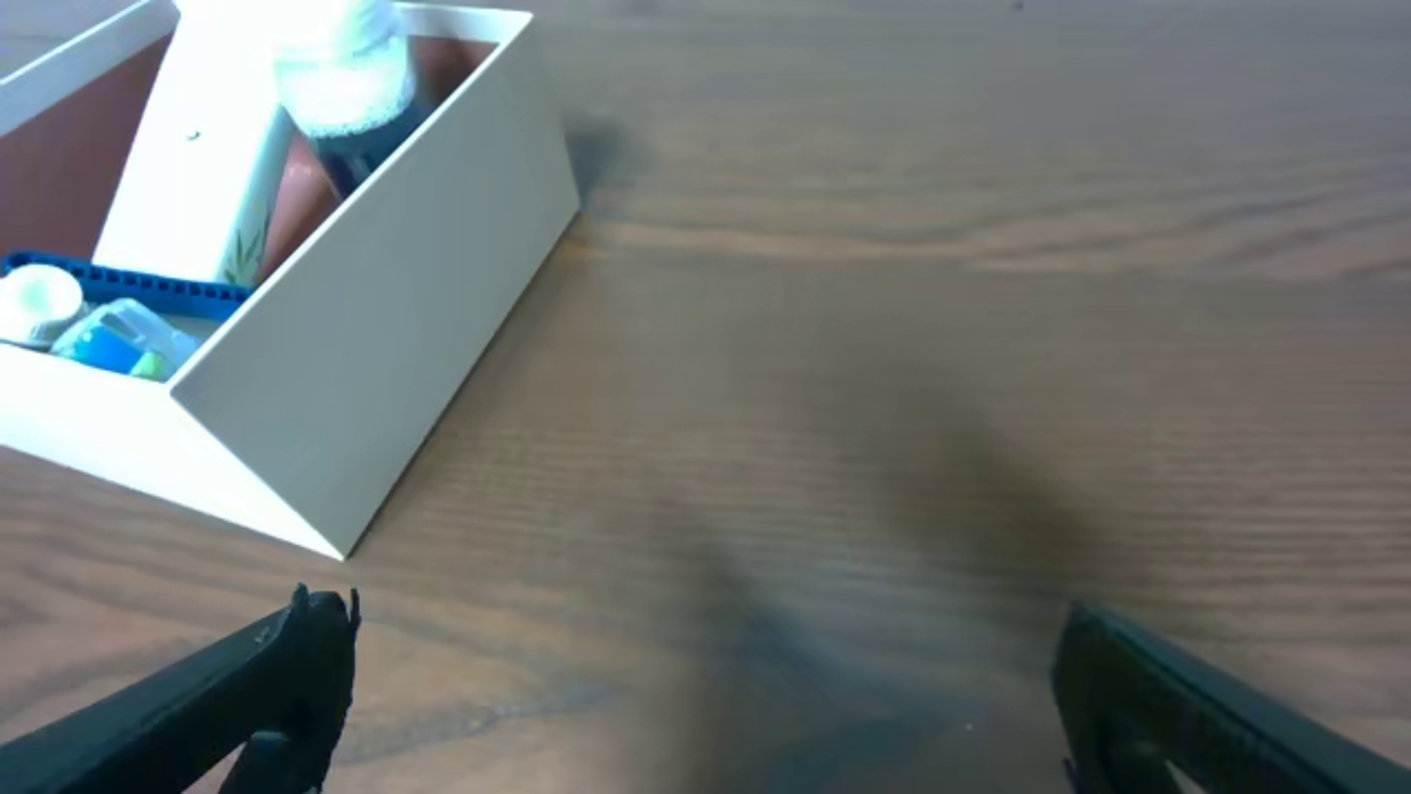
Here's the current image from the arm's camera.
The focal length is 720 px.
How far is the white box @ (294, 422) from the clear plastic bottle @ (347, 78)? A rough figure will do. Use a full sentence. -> Measured point to point, the white box @ (294, 422) and the clear plastic bottle @ (347, 78) are 11 centimetres apart.
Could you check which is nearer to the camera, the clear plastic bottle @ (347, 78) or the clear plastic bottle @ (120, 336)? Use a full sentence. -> In the comparison between the clear plastic bottle @ (347, 78) and the clear plastic bottle @ (120, 336), the closer to the camera is the clear plastic bottle @ (120, 336).
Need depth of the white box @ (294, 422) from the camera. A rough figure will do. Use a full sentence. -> The scene depth at the white box @ (294, 422) is 20 centimetres.
